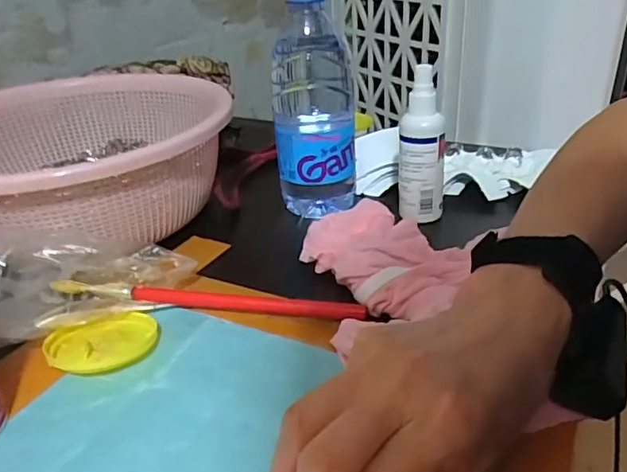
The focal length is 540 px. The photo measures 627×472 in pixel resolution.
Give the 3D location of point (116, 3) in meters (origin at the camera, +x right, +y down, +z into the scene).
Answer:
(-0.247, -0.292, 0.700)

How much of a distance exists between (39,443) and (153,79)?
408 mm

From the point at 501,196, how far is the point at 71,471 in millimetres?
408

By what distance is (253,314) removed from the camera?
1.234 feet

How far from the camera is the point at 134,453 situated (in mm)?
284

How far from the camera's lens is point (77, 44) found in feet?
2.227

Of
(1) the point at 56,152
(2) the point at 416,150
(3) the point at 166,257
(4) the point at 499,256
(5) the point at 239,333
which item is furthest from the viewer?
(1) the point at 56,152

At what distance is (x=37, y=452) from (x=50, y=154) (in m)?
0.389

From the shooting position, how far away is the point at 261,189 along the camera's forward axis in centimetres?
57.1

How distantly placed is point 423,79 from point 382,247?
145mm

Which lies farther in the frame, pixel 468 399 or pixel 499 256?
pixel 499 256

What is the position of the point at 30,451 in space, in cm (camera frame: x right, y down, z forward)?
(-15.1, 11.6, 29.1)

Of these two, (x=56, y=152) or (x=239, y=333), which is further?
(x=56, y=152)

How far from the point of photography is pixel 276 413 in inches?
11.80

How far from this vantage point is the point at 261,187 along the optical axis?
1.878 feet

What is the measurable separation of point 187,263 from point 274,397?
13.6 centimetres

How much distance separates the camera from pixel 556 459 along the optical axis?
0.834 feet

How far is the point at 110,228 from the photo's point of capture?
41.5cm

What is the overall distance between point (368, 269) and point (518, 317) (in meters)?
0.141

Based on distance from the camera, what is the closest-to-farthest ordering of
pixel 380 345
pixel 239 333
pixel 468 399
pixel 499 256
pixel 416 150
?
1. pixel 468 399
2. pixel 380 345
3. pixel 499 256
4. pixel 239 333
5. pixel 416 150

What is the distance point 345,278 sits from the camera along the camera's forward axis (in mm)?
378

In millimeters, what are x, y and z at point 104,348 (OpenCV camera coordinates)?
(-134, 72, 350)

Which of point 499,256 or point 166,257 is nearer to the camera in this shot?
point 499,256
